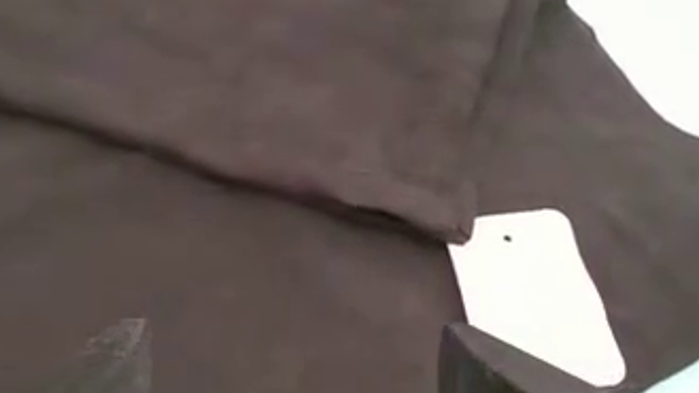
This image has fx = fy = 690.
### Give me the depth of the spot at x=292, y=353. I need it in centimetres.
17.3cm

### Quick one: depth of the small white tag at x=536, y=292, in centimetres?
20.0cm

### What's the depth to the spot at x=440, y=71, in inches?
9.1in

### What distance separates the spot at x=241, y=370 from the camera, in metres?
0.168m

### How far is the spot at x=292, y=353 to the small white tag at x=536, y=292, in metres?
0.071m

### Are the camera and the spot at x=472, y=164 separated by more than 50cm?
nope

